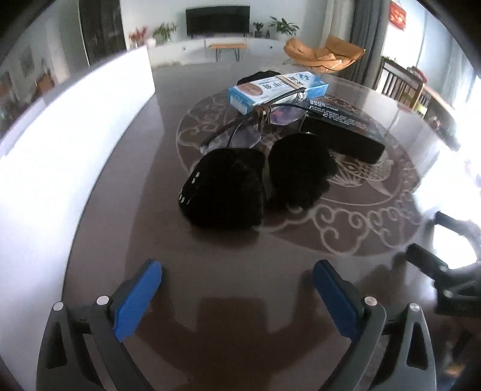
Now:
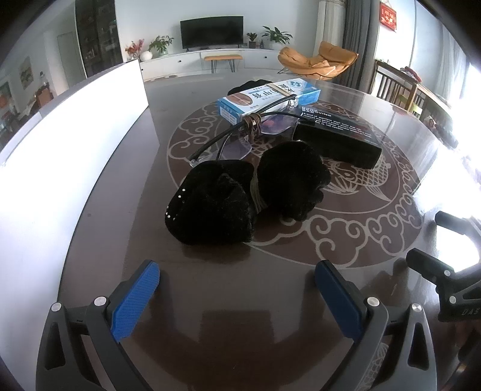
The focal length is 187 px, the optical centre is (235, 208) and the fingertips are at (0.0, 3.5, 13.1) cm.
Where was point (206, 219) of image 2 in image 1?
[218, 202]
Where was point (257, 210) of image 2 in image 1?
[267, 197]
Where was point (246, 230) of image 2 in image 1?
[256, 216]
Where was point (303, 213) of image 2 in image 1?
[310, 202]
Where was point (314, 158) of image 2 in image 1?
[322, 150]
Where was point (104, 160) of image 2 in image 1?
[111, 146]
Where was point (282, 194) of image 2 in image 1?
[290, 183]
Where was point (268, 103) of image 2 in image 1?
[277, 95]
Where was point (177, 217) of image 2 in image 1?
[190, 202]
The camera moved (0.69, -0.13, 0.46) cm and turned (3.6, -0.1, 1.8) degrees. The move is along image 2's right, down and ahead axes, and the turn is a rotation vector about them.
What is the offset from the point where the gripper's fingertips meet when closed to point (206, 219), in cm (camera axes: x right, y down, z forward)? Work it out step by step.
Same point in image 1: (218, 202)
Lens distortion: too large to triangulate
Estimated depth ≈ 11.3 cm
Right of the camera = (x - centre x) * depth / focal length = (206 - 235) * 11.3 / 187 = -1.8 cm
Down from the camera = (y - centre y) * depth / focal length = (219 - 208) * 11.3 / 187 = 0.7 cm
From the fingertips = (right, down, depth) - fingertips = (-1.8, 0.7, 11.3) - (0.0, 3.5, 13.1) = (-1.8, -2.8, -1.8) cm
Between the fingers? no
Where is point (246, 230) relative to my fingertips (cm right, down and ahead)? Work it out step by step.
Same point in image 1: (256, 216)
Lens distortion: small
Corrected for the turn = (256, 216) rotated by (-3.6, 0.1, -1.8) degrees = (257, 227)
Shift in x = 257 - 246 = 11 px
Pixels from centre = 257 - 235 = 22 px
Depth = (focal length * move right - pixels from centre * move ahead) / shift = (187 * 0.69 - 22 * 0.46) / 11 = (129.03 - 10.12) / 11 = 118.91 / 11 = 10.8 cm
Right of the camera = (x - centre x) * depth / focal length = (246 - 235) * 10.8 / 187 = 0.6 cm
Down from the camera = (y - centre y) * depth / focal length = (230 - 208) * 10.8 / 187 = 1.3 cm
From the fingertips = (right, down, depth) - fingertips = (0.6, 1.3, 10.8) - (0.0, 3.5, 13.1) = (0.6, -2.2, -2.3) cm
Between the fingers? no
